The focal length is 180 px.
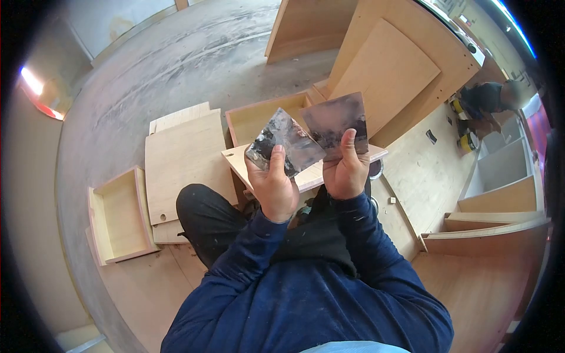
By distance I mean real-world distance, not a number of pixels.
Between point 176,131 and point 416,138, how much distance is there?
4.752 feet

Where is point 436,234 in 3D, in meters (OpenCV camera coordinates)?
(0.790, 0.303, 0.637)

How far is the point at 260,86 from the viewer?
102.5 centimetres

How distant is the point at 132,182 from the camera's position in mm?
674

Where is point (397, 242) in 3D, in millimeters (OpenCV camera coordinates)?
(683, 392, 855)

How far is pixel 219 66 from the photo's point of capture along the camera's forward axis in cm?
101.1

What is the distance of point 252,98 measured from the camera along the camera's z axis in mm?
984

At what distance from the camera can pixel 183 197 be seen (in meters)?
0.463

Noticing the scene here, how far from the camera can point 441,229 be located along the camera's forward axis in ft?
2.678

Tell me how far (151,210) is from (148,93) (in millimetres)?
831

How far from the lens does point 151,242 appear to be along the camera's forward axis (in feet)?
2.066

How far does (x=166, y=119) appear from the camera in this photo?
79.4cm

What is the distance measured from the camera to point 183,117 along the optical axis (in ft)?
2.632

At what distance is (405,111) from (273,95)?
735 millimetres

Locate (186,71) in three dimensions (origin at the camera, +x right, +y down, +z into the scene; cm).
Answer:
(-66.6, -72.8, 98.8)
